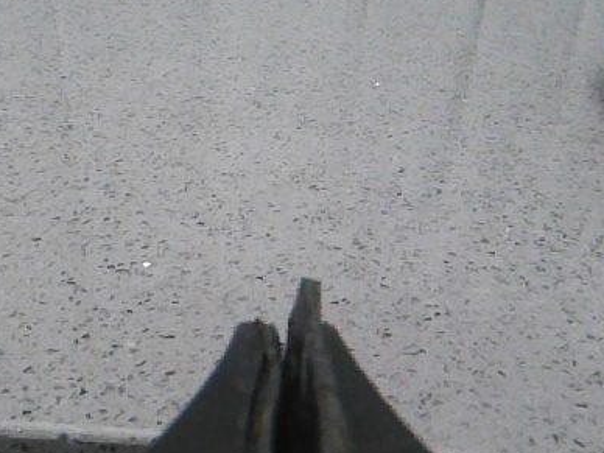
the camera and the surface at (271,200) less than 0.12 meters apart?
No
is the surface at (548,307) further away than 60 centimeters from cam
No
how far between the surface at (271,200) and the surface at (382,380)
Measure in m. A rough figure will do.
0.10 meters
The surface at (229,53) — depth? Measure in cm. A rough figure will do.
42 centimeters
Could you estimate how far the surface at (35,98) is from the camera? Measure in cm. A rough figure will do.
35 centimeters
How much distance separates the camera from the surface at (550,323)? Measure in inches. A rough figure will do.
9 inches
